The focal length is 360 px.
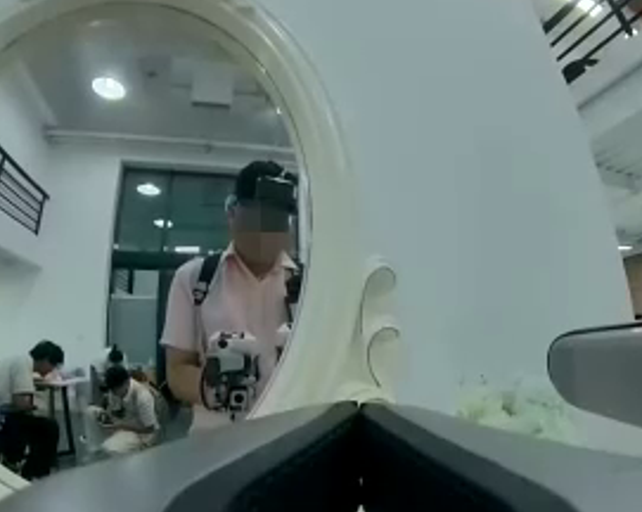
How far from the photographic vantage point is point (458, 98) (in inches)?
21.62

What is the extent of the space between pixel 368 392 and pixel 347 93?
1.252 feet

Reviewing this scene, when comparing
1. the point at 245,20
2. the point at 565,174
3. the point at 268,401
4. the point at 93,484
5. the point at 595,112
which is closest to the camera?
the point at 93,484

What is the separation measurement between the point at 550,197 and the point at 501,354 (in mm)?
329

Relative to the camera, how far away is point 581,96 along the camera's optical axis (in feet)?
7.87

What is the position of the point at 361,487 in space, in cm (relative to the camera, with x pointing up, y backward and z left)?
(-7.5, -10.6, -1.2)

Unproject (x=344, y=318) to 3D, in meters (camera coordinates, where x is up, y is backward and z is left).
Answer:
(-0.060, -0.341, -0.022)

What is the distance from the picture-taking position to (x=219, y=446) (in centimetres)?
8.5

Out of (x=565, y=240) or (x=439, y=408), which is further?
(x=565, y=240)

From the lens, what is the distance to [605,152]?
268.4cm

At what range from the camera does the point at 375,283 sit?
0.36 m

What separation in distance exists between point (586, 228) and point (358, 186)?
0.52 meters

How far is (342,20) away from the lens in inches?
19.96

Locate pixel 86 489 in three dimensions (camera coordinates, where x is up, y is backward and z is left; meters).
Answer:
(-0.048, -0.062, 0.049)

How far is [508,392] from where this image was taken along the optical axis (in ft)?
1.10

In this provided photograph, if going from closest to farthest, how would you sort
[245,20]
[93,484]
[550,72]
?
[93,484]
[245,20]
[550,72]

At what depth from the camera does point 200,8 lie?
1.332 feet

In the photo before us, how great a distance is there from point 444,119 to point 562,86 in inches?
20.49

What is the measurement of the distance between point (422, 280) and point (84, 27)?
0.57 metres

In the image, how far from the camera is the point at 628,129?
226.8cm

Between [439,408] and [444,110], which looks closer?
[439,408]

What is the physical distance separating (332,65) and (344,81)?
0.03 m
